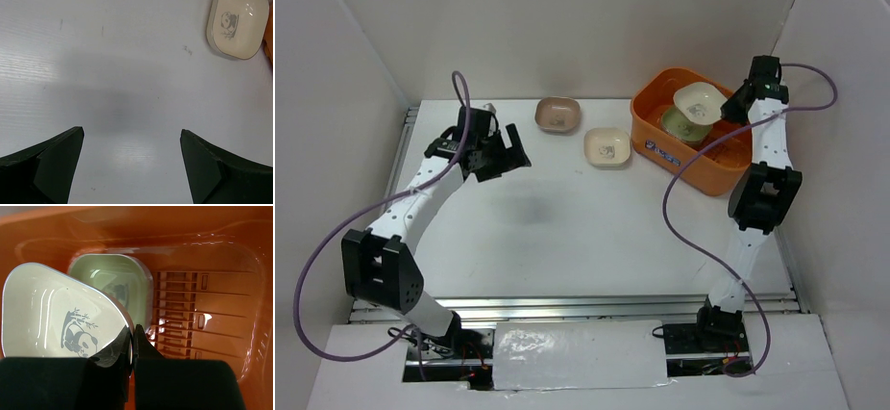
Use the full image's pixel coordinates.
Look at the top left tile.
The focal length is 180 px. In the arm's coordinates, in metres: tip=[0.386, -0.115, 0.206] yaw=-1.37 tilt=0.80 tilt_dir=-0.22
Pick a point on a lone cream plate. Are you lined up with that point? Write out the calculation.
Lone cream plate: pixel (238, 27)
Going straight down, the gripper lands at: (93, 104)
Error right in the image ≈ 0.321 m
Error up in the image ≈ 0.163 m
Image right, in the arm's axes = (cos(yaw), sin(yaw)) = (cos(-1.37), sin(-1.37)) = (0.199, -0.980)
Image up, in the arm's axes = (-sin(yaw), cos(yaw)) = (0.980, 0.199)
Move = error right × image right + error up × image up = 0.321 × (0.199, -0.980) + 0.163 × (0.980, 0.199) = (0.224, -0.282) m
Target = tip + move = (0.386, -0.115) + (0.224, -0.282) = (0.610, -0.397) m
Length of the move = √(0.224² + (-0.282)²) = 0.360 m
Lined up (within 0.02 m)? 0.360 ≥ 0.02, so no
